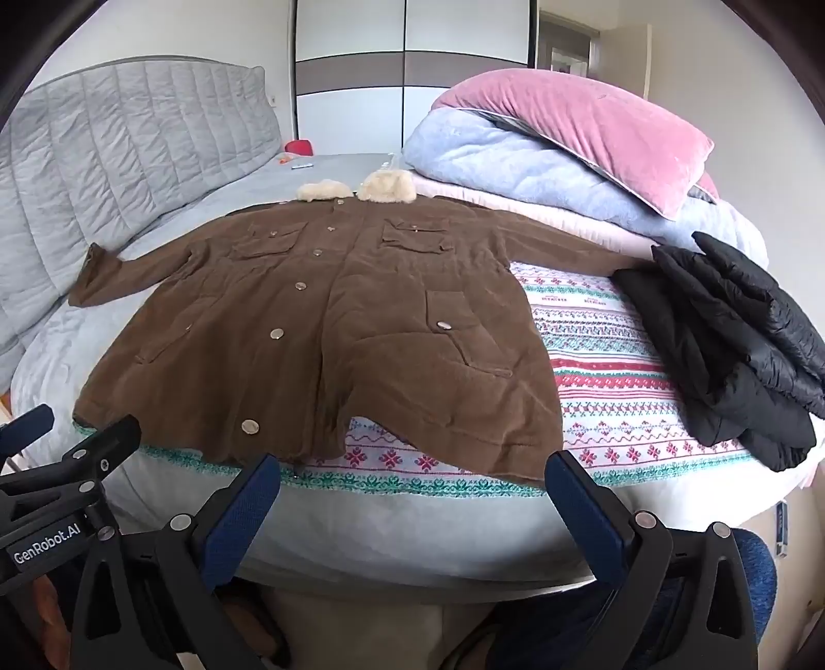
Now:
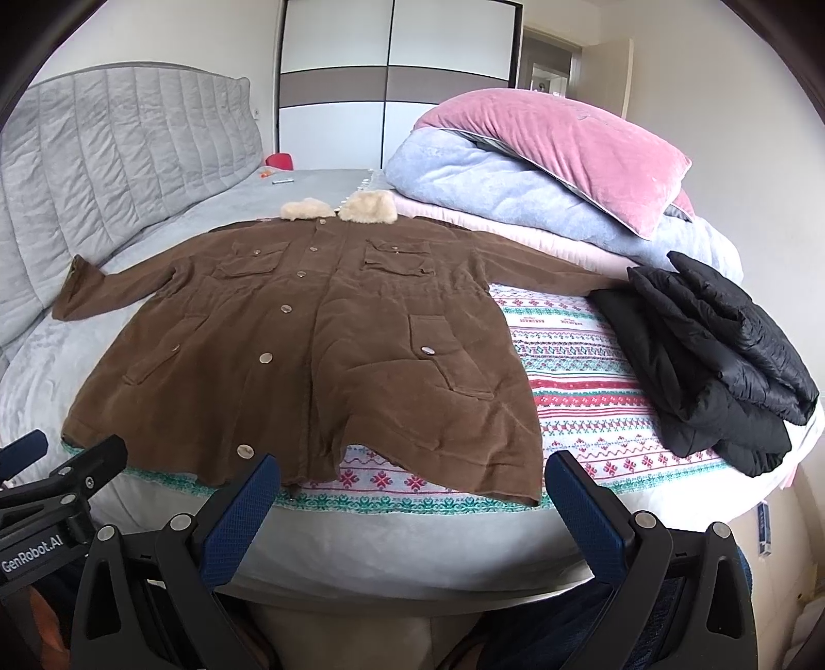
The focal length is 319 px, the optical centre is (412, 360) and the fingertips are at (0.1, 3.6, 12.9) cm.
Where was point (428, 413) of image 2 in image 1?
[440, 387]
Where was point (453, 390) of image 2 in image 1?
[468, 365]
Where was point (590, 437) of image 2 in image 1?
[613, 420]
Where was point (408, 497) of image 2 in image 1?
[418, 478]
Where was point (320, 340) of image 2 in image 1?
[332, 314]
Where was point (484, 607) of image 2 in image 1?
[498, 598]
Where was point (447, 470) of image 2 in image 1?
[458, 449]
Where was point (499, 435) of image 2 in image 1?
[516, 413]
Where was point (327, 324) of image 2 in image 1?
[340, 299]
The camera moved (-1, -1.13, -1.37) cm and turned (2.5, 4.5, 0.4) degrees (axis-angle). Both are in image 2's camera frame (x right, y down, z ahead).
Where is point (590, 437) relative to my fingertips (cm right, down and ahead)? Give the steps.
Same point in image 1: (613, 420)
Lens distortion: too large to triangulate
Depth by eye ≈ 29.8 cm
Right of the camera ≈ 19.2 cm
Down from the camera ≈ 8.3 cm
Offset = (right, down, depth) - fingertips = (19.2, 8.3, 29.8) - (0.1, 3.6, 12.9) = (19.1, 4.7, 16.9) cm
Between the fingers? no
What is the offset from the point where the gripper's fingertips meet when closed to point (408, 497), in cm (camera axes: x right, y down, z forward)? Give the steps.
Same point in image 1: (418, 478)
Lens distortion: small
With the camera's turn undone = (418, 478) rotated by (-2.5, -4.5, -0.4) degrees = (394, 494)
Parallax in x = 394 - 408 = -14 px
Pixels from centre = 394 - 412 = -18 px
Depth = (focal length × move right - pixels from centre × move ahead) / parallax = (319 × (-1) - (-18) × (-1.37)) / (-14) = (-319 - 24.66) / (-14) = -343.66 / (-14) = 24.5 cm
Right of the camera ≈ -0.3 cm
Down from the camera ≈ 11.3 cm
Offset = (right, down, depth) - fingertips = (-0.3, 11.3, 24.5) - (0.1, 3.6, 12.9) = (-0.4, 7.7, 11.6) cm
Between the fingers? no
